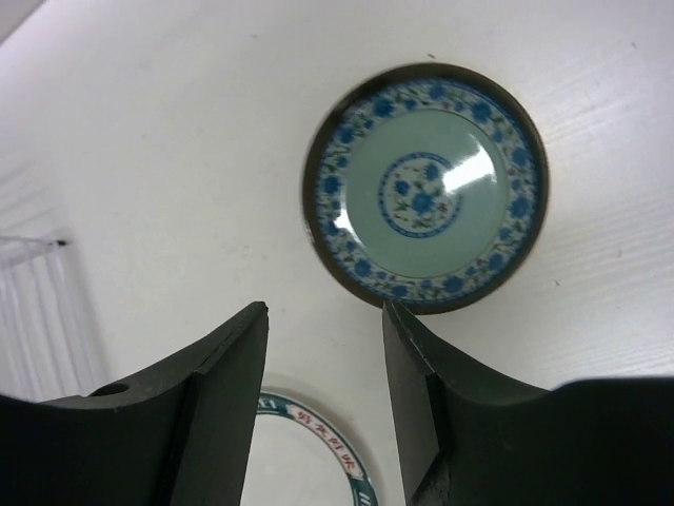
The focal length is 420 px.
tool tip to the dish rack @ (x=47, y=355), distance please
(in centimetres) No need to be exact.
44 cm
